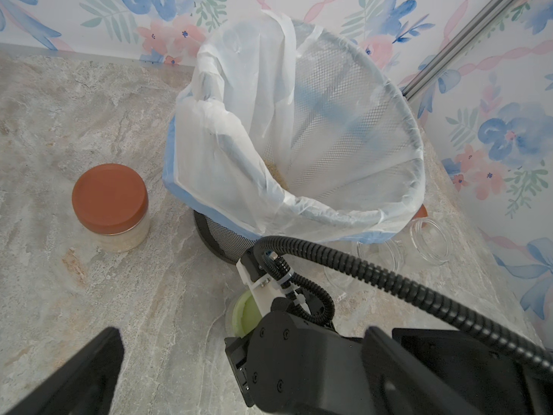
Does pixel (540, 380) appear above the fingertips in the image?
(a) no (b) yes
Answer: a
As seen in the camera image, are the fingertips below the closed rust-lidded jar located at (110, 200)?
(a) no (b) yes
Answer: b
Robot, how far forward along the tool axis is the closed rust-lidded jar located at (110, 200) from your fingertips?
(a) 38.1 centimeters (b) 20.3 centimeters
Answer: b
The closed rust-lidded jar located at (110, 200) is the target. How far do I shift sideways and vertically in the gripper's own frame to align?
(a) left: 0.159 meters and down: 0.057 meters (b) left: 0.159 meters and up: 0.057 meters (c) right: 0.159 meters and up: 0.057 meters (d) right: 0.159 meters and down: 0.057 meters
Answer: a
